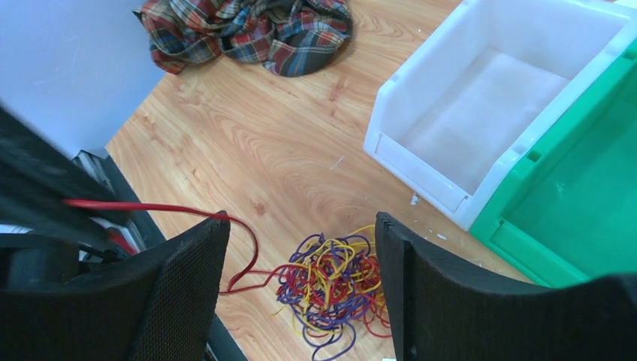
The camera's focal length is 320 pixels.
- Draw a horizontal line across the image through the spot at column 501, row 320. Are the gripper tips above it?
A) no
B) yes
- B) yes
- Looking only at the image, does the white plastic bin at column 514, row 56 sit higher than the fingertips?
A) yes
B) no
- A) yes
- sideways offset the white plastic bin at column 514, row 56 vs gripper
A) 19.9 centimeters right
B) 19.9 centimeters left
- A) 19.9 centimeters right
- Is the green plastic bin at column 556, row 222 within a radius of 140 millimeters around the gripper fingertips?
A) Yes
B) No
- B) No
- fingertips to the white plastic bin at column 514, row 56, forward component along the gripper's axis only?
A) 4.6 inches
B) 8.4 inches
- B) 8.4 inches
